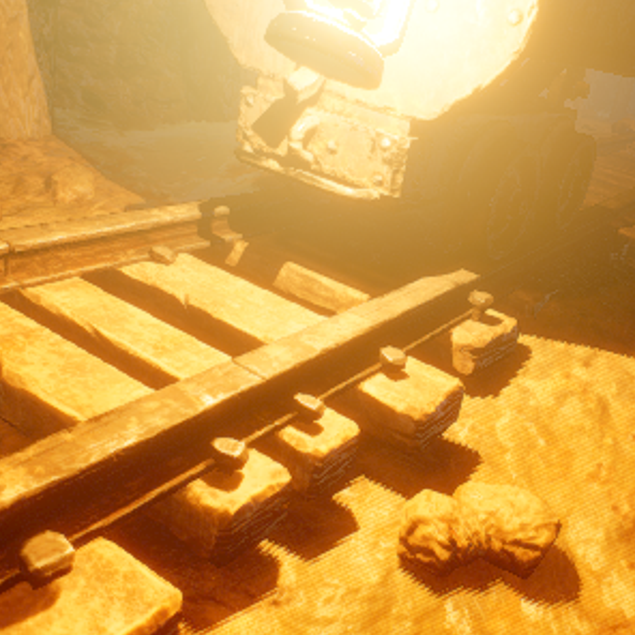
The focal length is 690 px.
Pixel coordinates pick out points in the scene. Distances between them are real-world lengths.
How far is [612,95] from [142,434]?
1336cm

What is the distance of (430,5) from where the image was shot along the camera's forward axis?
145 cm

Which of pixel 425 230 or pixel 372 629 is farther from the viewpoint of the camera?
pixel 425 230

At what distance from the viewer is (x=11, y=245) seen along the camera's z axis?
63.9 inches

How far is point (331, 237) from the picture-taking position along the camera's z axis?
2.38m

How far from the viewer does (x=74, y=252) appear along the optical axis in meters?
1.76

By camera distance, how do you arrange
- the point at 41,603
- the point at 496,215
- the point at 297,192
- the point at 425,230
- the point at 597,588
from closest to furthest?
the point at 41,603 < the point at 597,588 < the point at 496,215 < the point at 297,192 < the point at 425,230

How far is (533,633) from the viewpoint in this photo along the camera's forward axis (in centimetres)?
113

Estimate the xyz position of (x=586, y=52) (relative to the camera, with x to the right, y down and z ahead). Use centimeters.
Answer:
(73, -73, 172)

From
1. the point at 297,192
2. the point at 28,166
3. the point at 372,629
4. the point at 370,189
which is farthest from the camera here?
the point at 28,166

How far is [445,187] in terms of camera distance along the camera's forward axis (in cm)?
184

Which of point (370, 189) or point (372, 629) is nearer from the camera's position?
point (372, 629)

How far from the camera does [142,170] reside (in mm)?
3230

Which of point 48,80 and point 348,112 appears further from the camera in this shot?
point 48,80

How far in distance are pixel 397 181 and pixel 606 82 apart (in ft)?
40.4

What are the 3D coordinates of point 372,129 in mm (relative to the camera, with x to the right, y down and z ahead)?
(136, -447, 1598)

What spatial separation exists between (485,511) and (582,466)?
0.38m

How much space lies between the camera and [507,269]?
2.05 metres

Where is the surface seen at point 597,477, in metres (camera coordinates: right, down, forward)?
(0.62, 0.35, 1.45)

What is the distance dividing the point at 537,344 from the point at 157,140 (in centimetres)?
240

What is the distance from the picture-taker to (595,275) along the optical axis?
2286 mm

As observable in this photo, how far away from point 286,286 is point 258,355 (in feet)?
2.44

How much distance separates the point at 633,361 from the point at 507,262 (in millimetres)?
469
